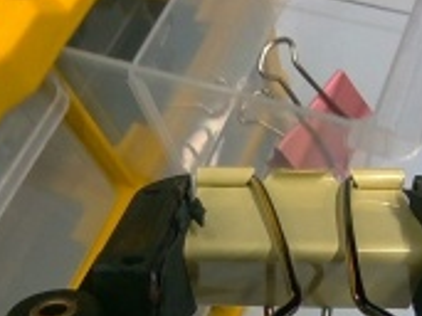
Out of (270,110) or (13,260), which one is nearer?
(270,110)

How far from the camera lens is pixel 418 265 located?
0.087 m

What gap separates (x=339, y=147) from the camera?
0.139 metres

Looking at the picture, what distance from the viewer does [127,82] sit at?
0.505 feet

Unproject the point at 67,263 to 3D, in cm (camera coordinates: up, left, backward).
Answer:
(-3.9, 5.3, -20.1)

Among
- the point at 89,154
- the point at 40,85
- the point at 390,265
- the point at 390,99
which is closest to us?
the point at 390,265

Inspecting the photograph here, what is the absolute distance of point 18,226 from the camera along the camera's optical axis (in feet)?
0.568

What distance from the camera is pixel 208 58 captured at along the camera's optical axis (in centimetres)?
20.2

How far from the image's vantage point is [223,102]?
14.3 cm

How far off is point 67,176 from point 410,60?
0.387ft

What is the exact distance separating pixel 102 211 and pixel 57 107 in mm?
65

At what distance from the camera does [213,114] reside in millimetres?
152

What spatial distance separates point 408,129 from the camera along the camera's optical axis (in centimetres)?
12.9

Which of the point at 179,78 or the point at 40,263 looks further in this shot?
the point at 40,263

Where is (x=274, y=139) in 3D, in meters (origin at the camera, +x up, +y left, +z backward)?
(0.005, -0.018, -0.151)

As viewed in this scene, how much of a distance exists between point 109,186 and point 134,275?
0.143 meters
